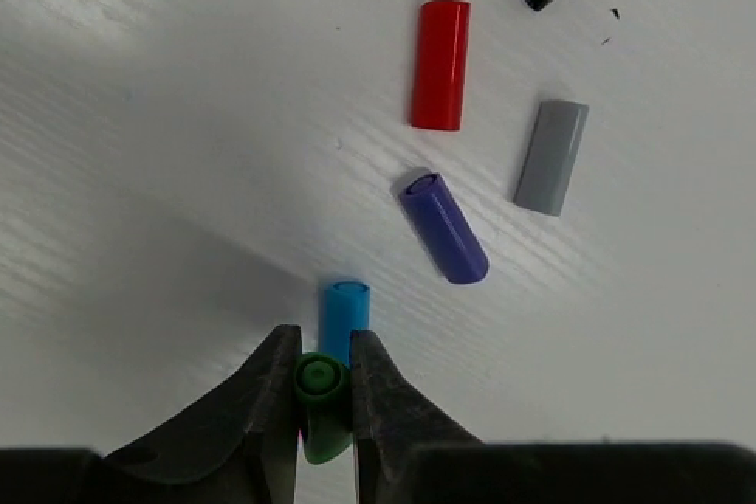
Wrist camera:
Q1. left/right distance from the fingertips to the blue cap at pixel <347, 296>
A1. 0.5 centimetres to the right

Q2. How far ahead of the fingertips is the blue cap at pixel <347, 296>, measured along the gripper's pointing direction?
A2. 1.4 centimetres

